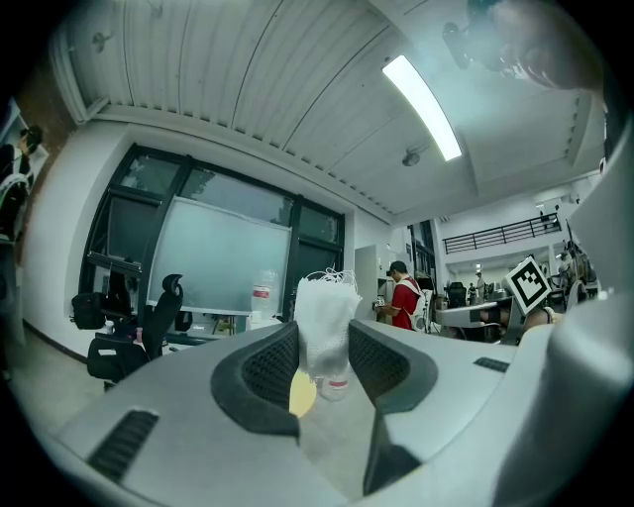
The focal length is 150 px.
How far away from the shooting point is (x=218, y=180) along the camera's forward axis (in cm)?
166.1

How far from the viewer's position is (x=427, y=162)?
1653 mm

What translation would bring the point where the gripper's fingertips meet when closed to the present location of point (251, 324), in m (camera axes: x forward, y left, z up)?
(1.003, 0.570, -0.550)

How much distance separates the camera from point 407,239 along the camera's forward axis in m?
3.821

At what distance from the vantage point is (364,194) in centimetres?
262.5

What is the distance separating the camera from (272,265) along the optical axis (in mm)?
1949

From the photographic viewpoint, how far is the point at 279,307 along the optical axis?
185.8cm

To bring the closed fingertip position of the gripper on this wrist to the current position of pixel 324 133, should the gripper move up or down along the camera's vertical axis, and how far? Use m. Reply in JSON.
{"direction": "up", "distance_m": 1.467}

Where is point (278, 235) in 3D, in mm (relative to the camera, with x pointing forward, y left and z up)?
(2060, 562, 236)

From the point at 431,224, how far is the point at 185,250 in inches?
362.44

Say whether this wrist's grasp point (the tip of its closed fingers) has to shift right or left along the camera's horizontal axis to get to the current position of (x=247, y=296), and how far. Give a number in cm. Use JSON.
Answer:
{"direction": "left", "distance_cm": 88.3}

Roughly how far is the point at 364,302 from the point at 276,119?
2.567m

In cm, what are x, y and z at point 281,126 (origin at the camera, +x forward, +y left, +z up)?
(142.0, 43.1, 147.0)

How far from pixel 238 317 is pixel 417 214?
362.7 cm

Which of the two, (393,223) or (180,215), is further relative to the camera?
(393,223)

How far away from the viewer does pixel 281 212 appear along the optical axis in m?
2.172

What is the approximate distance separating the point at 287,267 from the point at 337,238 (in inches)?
44.29

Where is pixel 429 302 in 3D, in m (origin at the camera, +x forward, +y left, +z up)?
(1.157, -1.016, -0.467)

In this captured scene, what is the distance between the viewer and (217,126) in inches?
50.31

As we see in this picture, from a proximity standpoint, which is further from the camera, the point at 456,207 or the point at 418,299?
the point at 456,207

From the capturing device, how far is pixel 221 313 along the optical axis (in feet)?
4.828

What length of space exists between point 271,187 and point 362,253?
5.523 ft

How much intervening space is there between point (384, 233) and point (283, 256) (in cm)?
222.7

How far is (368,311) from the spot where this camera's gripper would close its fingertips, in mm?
2067

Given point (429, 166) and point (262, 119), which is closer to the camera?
point (262, 119)

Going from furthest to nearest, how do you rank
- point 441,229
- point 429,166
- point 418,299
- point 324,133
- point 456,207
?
point 441,229 > point 456,207 > point 429,166 > point 324,133 > point 418,299

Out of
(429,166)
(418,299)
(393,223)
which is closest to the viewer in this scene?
(418,299)
